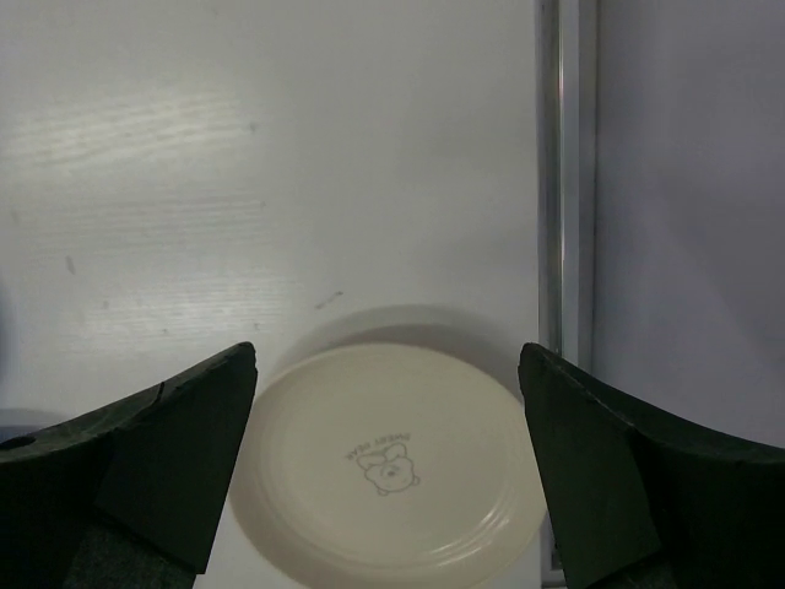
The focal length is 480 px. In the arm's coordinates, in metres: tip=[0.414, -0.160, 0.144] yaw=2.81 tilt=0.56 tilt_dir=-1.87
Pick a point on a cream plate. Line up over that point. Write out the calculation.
Cream plate: pixel (388, 473)
Where the gripper would land: (401, 254)
Error right in the image ≈ -0.009 m
Error up in the image ≈ -0.148 m
Image right, in the arm's axes = (cos(yaw), sin(yaw)) = (cos(2.81), sin(2.81)) = (-0.946, 0.326)
Image up, in the arm's axes = (-sin(yaw), cos(yaw)) = (-0.326, -0.946)
Move = error right · image right + error up · image up = -0.009 · (-0.946, 0.326) + (-0.148) · (-0.326, -0.946) = (0.057, 0.137) m
Goal = tip + move = (0.414, -0.160) + (0.057, 0.137) = (0.471, -0.023) m
Distance to move = √(0.057² + 0.137²) = 0.148 m
Already lined up (within 0.02 m)? 0.148 ≥ 0.02, so no
